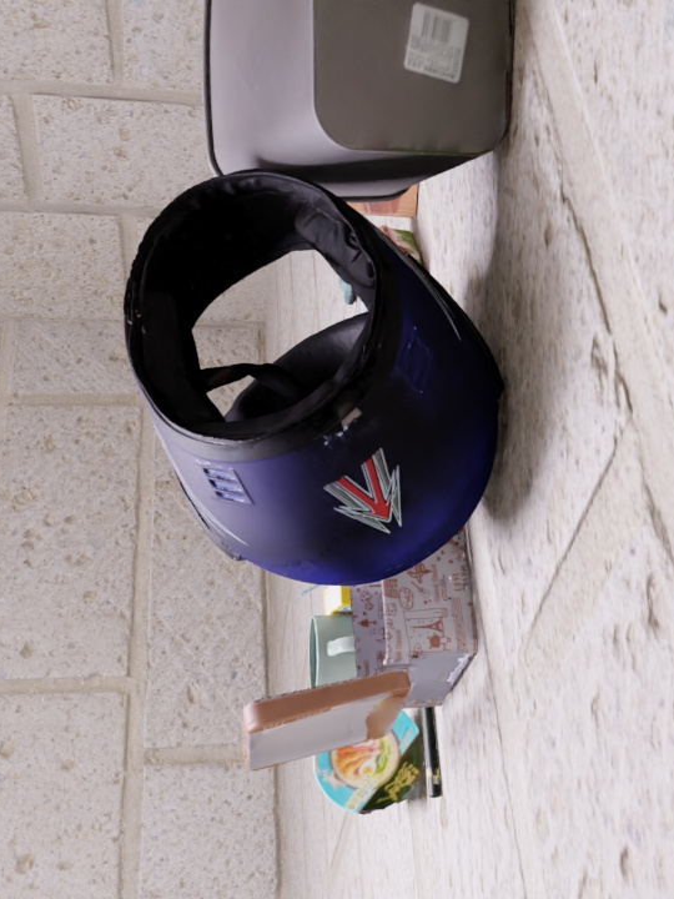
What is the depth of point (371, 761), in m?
1.119
